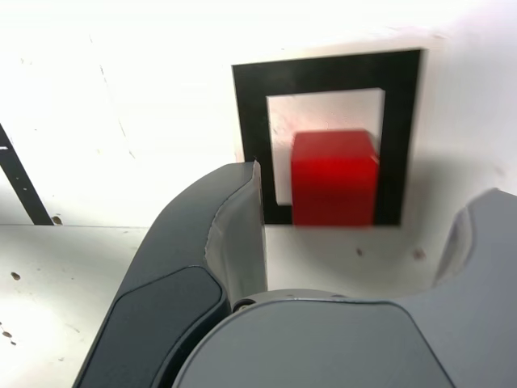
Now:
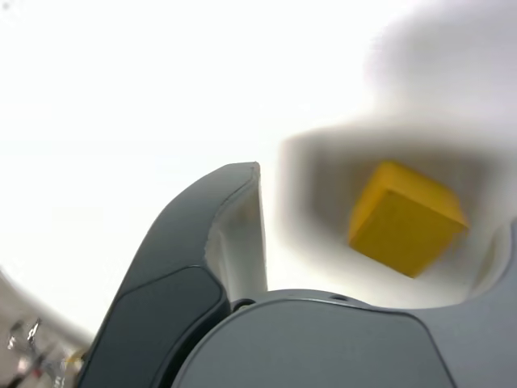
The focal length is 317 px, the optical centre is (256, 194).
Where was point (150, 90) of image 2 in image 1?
out of view
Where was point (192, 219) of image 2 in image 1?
on the gripper
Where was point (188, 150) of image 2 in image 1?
out of view
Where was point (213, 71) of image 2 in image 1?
out of view
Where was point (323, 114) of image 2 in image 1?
out of view
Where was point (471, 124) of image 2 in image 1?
out of view
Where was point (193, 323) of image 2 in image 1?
on the gripper
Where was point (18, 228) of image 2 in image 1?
out of view
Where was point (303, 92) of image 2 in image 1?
out of view
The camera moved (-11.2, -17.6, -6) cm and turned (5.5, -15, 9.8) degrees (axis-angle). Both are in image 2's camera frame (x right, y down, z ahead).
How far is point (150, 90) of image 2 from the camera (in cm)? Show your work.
Match in image 1: out of view, so can't triangulate
Depth by eye ~ 20.7 cm
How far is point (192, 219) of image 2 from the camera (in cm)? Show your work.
Match in image 1: it moves with the camera, so can't triangulate
Depth by eye ~ 8.9 cm
